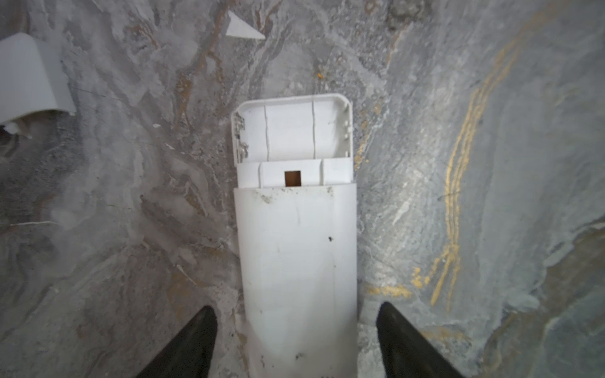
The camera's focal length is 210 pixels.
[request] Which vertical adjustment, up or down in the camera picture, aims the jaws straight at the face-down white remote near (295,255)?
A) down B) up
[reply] B) up
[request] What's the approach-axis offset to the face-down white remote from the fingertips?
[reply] 0.4 inches
